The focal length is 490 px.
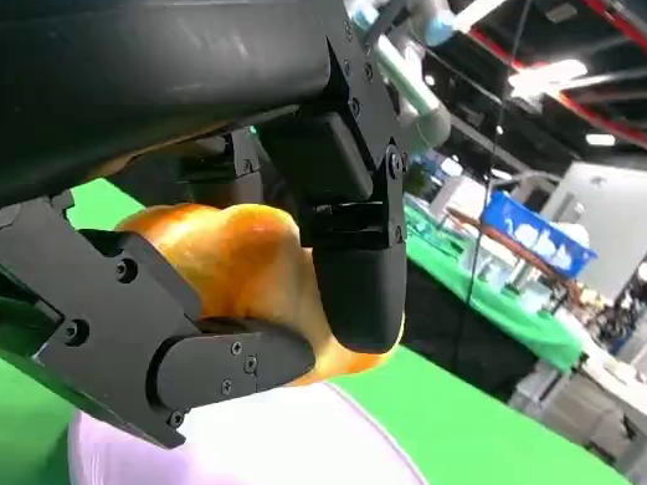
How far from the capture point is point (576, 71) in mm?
5170

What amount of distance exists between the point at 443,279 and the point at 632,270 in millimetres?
575

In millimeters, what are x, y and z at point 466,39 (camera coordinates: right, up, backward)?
(1717, 2453, -5728)

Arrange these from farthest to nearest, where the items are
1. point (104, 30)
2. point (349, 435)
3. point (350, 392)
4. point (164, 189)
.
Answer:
1. point (164, 189)
2. point (350, 392)
3. point (349, 435)
4. point (104, 30)

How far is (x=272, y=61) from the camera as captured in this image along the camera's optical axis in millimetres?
78

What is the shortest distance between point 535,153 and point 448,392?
6.161 m

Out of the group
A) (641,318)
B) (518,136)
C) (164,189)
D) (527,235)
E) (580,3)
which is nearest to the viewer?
(164,189)

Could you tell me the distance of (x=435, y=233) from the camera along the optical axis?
3.678 feet

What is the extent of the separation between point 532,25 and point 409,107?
4445mm

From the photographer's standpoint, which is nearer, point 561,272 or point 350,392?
point 350,392

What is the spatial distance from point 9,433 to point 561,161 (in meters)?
6.668

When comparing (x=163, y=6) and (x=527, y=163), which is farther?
(x=527, y=163)

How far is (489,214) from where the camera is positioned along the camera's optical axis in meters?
1.024

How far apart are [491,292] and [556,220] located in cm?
74.2

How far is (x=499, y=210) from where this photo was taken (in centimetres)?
101.0

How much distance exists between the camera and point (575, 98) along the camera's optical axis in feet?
18.511

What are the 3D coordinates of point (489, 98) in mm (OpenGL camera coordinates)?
(2043, 1770, -5876)

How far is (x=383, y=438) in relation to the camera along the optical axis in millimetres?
304

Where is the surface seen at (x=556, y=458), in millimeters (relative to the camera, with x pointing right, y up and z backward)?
(252, -234, -524)

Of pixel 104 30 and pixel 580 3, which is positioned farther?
pixel 580 3

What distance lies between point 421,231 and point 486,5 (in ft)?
16.098

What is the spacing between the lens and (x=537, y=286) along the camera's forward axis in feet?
3.196

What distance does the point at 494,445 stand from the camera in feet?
1.498
